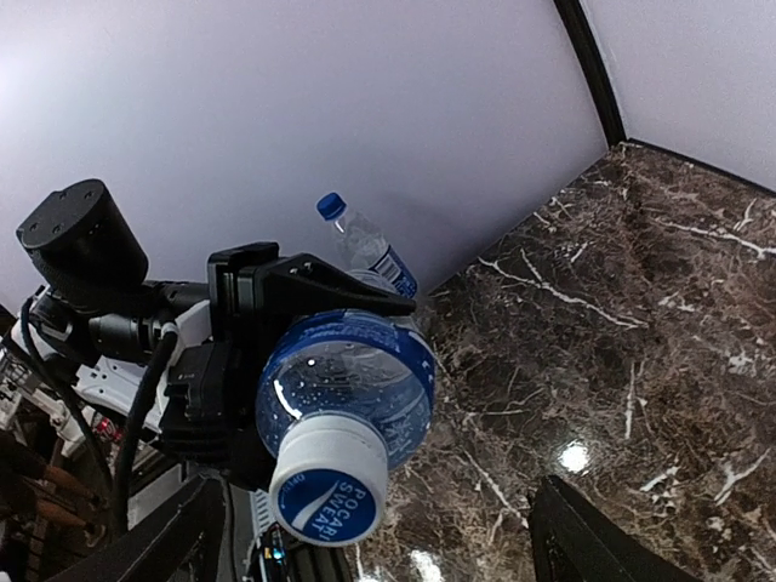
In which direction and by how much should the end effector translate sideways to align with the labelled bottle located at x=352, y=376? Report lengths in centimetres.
0.9 cm to the left
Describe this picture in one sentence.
A black robot gripper holds a clear bottle with a white cap above a dark marbled surface, with another bottle behind it near a pale wall.
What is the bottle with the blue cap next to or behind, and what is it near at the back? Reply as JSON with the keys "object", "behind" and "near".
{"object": "bottle with blue cap", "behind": "robot gripper", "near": "pale wall"}
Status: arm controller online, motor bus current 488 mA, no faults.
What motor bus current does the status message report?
The reported motor bus current is 488 mA.
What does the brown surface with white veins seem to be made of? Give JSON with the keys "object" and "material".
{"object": "brown veined surface", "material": "marble or a marble-look material"}
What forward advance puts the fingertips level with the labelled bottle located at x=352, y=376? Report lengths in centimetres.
5.0 cm
